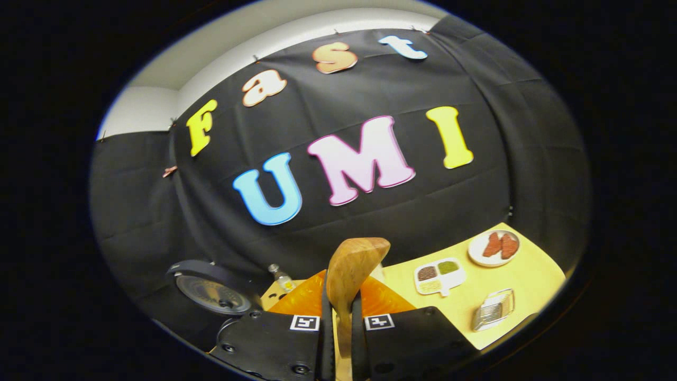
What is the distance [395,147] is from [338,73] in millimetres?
481

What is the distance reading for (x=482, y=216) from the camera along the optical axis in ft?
1.976

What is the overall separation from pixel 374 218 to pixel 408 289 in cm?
33.8

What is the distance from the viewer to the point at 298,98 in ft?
2.040

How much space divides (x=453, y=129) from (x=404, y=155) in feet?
0.970

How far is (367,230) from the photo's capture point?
2.191 feet

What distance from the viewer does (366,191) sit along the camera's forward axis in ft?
2.123

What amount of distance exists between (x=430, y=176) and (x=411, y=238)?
0.302 m

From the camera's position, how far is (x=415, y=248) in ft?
2.147

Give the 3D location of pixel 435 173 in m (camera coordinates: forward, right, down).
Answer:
(0.610, 0.390, -0.093)

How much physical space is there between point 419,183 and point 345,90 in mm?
545

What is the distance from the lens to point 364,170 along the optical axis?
0.636 metres

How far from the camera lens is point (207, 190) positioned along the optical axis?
658 mm

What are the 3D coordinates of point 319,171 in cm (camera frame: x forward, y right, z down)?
(66.0, -8.2, -10.2)

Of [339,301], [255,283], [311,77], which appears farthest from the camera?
[255,283]

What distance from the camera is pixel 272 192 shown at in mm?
686

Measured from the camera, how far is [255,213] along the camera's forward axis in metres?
0.684

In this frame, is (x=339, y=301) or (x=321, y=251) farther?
(x=321, y=251)

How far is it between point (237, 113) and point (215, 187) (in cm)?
43.5

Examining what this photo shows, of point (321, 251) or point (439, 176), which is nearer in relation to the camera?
point (439, 176)

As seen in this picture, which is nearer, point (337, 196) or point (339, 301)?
point (339, 301)

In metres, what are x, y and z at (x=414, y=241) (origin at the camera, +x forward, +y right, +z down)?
(0.651, 0.318, 0.228)

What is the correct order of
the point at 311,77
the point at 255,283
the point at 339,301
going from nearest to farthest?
the point at 339,301, the point at 311,77, the point at 255,283
